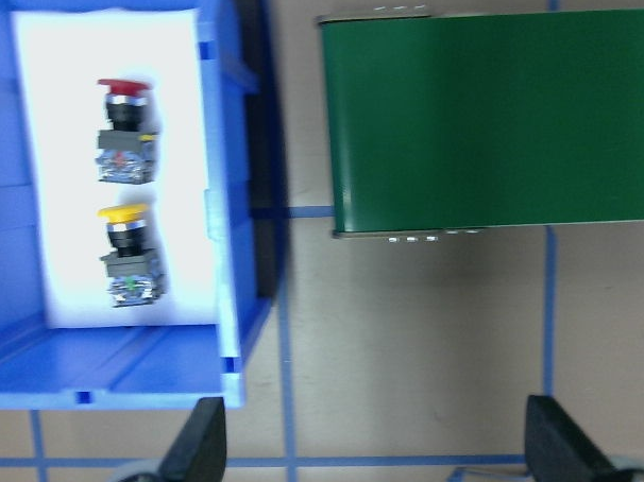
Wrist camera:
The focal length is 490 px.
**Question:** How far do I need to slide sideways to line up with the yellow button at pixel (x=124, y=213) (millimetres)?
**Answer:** 180 to the left

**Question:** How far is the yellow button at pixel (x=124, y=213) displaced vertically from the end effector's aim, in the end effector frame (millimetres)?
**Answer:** 44 up

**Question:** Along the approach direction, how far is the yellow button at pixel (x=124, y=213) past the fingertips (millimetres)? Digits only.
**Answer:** 221

